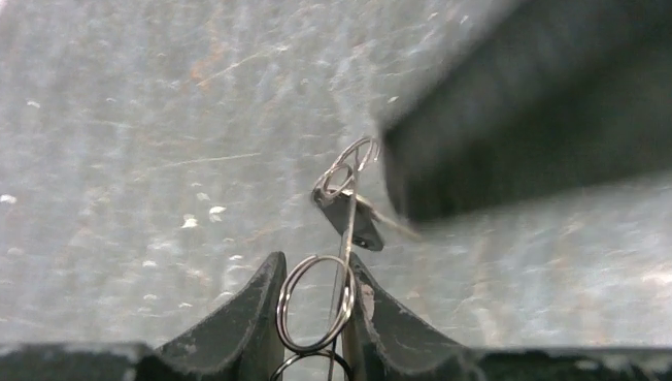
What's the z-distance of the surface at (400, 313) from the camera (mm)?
94 mm.

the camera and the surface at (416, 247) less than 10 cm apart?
No.

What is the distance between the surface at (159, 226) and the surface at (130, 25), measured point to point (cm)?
21.1 cm.

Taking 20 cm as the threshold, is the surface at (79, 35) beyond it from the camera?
Yes.

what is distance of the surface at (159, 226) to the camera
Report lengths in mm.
352 mm.

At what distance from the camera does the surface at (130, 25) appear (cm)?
42.7 cm.

